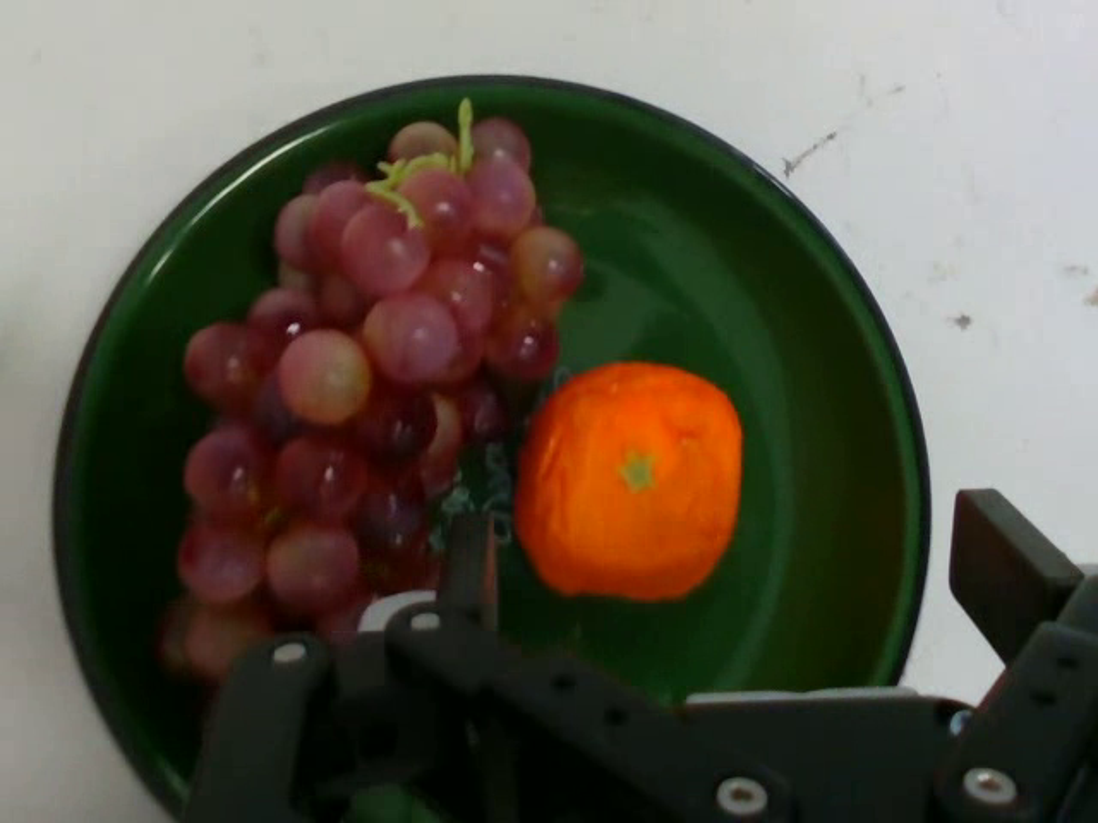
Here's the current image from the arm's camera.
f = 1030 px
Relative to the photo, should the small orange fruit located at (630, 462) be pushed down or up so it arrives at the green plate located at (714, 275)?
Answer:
up
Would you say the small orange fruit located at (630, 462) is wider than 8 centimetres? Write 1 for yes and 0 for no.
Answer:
0
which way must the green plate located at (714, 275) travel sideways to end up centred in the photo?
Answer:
left
